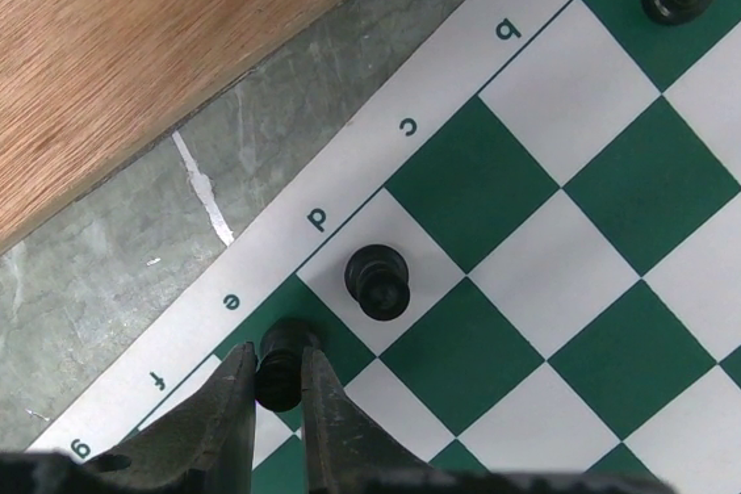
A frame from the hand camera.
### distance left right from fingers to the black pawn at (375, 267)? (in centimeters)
Right: 2.5 cm

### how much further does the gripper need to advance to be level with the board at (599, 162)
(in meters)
0.053 m

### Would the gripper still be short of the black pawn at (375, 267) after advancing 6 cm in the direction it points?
No

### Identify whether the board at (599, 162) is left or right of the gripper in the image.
Right

